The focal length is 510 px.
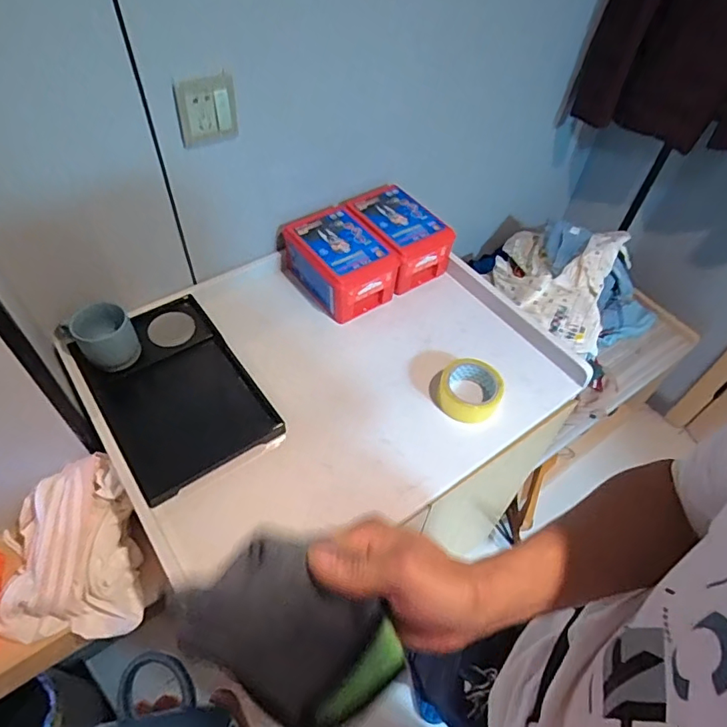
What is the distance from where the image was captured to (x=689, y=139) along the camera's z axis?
4.031 ft

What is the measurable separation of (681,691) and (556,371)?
0.720 meters

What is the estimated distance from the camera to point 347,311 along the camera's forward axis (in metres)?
0.958

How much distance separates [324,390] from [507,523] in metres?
0.952

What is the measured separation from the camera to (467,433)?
2.764 feet

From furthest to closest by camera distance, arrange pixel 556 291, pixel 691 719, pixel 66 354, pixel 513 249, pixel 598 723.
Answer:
pixel 513 249 > pixel 556 291 > pixel 66 354 > pixel 598 723 > pixel 691 719

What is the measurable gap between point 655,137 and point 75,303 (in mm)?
1367

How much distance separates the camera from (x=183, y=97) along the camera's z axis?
72.6cm

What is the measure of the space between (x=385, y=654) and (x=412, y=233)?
31.42 inches

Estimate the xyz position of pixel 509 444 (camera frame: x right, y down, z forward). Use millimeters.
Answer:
(239, 133, 840)

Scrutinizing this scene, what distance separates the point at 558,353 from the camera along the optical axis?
0.938 meters

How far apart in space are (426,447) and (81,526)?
52.9 cm

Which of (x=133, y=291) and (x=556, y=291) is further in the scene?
(x=556, y=291)

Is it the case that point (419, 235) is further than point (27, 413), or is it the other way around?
point (419, 235)

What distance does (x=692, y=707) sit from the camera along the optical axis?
24.9 cm

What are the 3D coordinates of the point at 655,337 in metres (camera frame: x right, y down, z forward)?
(0.870, -0.076, 1.520)

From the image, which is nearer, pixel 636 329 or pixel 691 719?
pixel 691 719

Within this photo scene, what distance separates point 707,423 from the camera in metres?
1.890

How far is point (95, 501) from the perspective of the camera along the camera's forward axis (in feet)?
2.497

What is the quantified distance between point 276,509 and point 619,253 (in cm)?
112.8

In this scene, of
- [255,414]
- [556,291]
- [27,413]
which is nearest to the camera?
[27,413]

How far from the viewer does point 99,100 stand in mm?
659

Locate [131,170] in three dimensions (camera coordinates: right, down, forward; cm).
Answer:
(-33.8, -28.1, 74.4)
